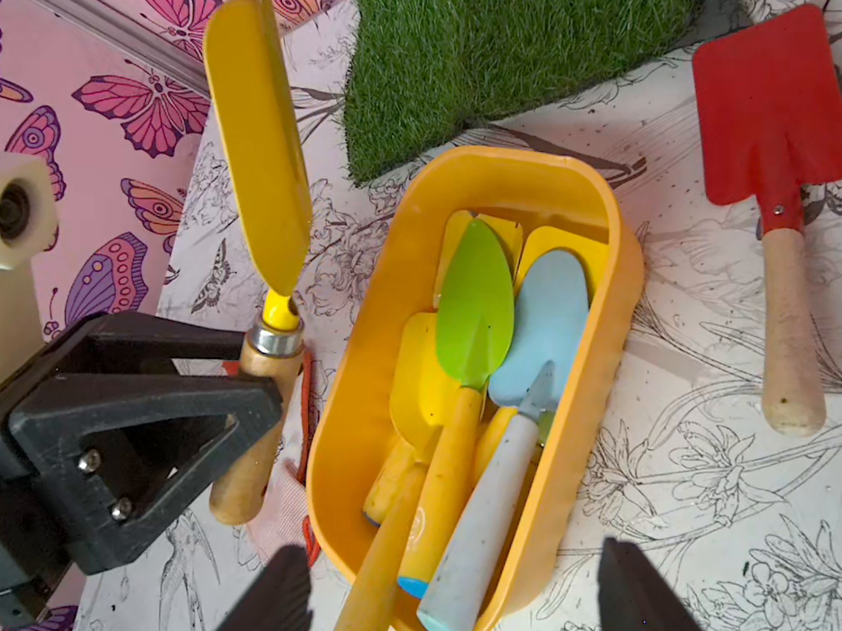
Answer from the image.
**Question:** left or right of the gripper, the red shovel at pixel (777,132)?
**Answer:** Right.

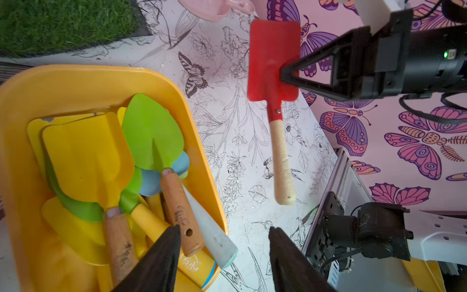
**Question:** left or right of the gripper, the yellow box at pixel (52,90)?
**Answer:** Left.

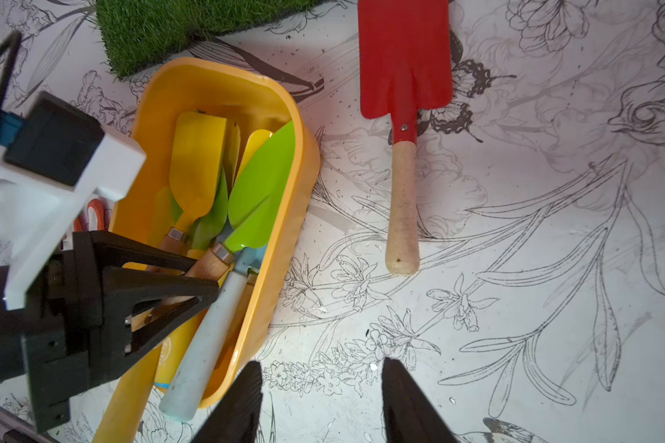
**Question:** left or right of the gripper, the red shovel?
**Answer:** Right.

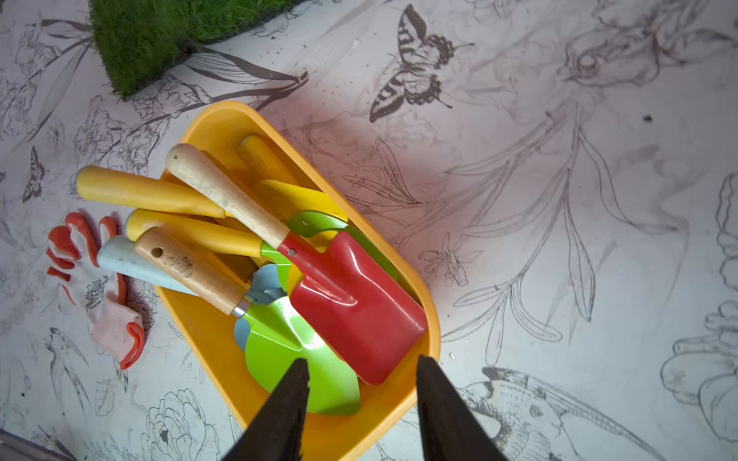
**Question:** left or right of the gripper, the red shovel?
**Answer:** Left.

